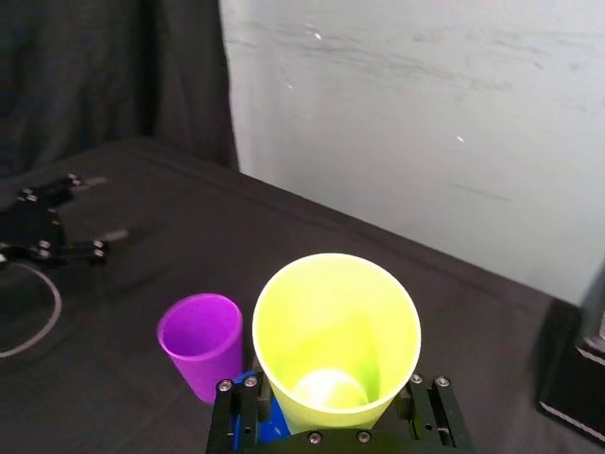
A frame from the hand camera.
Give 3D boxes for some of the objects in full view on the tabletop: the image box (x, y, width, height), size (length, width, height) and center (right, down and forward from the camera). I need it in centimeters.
purple cup: [158, 293, 85, 110], [6.2, 6.1, 8.2], [-7.9, 11.0, 31.7] cm

